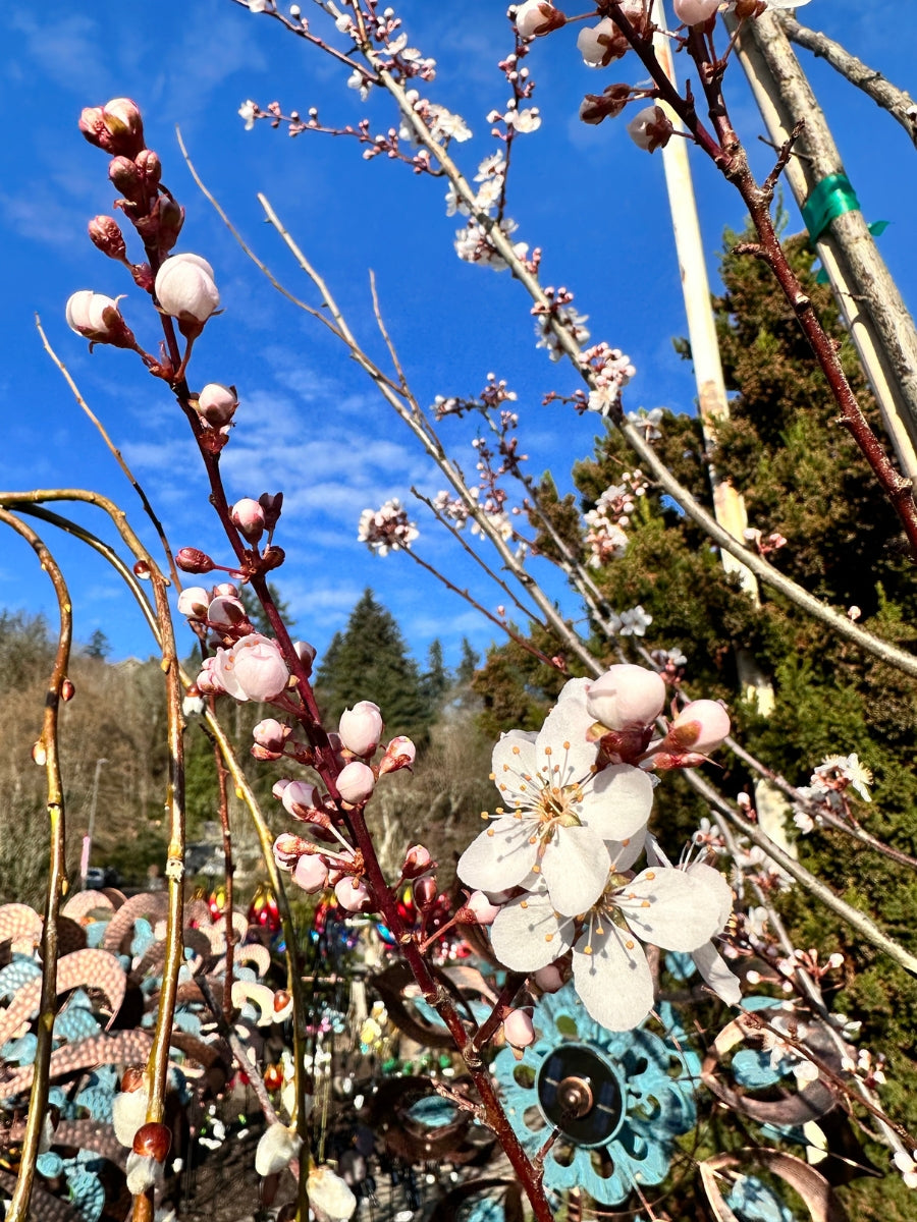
Length of the white petal at (613,979) (longest side)? about 1.2 centimeters
How wide is the white petal at (613,979) from the gripper's point of view? about 0.8 centimeters
How far from the white petal at (613,979) is the blossom cluster at (598,845)? about 1.7 centimeters
What does the blossom cluster at (598,845) measure across? about 3.9 centimeters
Tell me how far into the scene the blossom cluster at (598,845) sits, measured from the camera. about 9.4 centimeters
